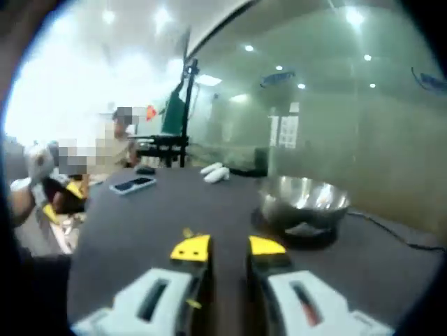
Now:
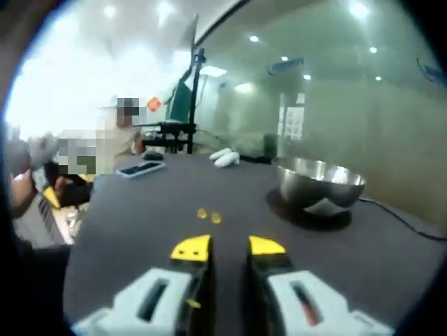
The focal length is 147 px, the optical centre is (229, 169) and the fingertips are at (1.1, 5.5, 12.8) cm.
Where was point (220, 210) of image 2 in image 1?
[208, 228]
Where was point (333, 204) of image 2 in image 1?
[314, 227]
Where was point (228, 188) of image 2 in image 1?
[215, 206]
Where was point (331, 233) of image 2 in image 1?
[316, 251]
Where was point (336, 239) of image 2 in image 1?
[322, 256]
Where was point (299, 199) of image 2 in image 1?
[280, 222]
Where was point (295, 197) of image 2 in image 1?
[276, 220]
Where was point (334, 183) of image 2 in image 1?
[316, 207]
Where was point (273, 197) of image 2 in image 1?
[257, 218]
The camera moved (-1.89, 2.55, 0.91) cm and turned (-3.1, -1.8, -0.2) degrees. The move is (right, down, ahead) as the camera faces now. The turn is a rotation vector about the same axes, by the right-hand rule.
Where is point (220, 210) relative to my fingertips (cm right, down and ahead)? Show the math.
Match in image 1: (208, 228)
Lens distortion: too large to triangulate
Estimated depth ≈ 25.2 cm
Right of the camera ≈ -1.4 cm
Down from the camera ≈ 7.2 cm
Offset = (right, down, depth) - fingertips = (-1.4, 7.2, 25.2) - (1.1, 5.5, 12.8) = (-2.5, 1.7, 12.4) cm
Between the fingers? no
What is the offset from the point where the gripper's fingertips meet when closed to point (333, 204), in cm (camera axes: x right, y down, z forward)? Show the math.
Match in image 1: (314, 227)
Lens distortion: too large to triangulate
Estimated depth ≈ 16.9 cm
Right of the camera ≈ 15.0 cm
Down from the camera ≈ 5.0 cm
Offset = (right, down, depth) - fingertips = (15.0, 5.0, 16.9) - (1.1, 5.5, 12.8) = (13.9, -0.5, 4.1) cm
Between the fingers? no
